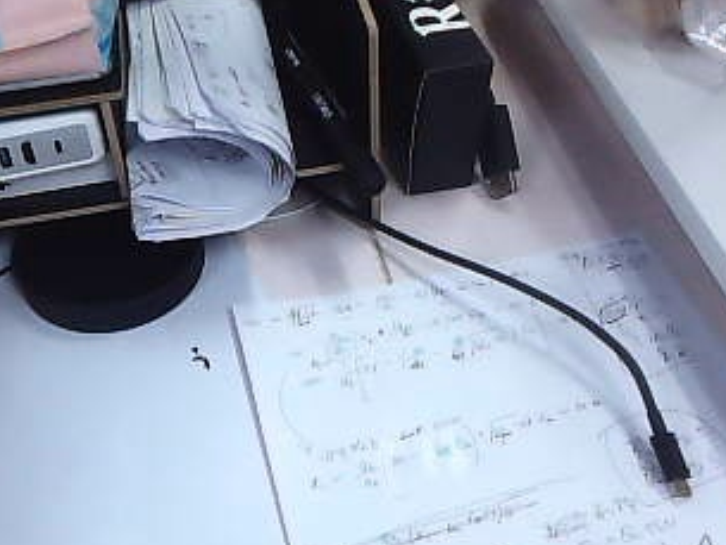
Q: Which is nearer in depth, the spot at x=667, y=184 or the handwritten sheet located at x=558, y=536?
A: the handwritten sheet located at x=558, y=536
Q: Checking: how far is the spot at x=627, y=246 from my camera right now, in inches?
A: roughly 22 inches
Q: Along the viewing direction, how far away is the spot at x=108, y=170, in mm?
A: roughly 530 millimetres
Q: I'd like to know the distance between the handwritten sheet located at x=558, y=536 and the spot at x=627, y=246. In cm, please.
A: roughly 18 centimetres
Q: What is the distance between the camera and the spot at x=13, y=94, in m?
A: roughly 0.48 metres
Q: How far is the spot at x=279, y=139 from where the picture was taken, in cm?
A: roughly 49 centimetres
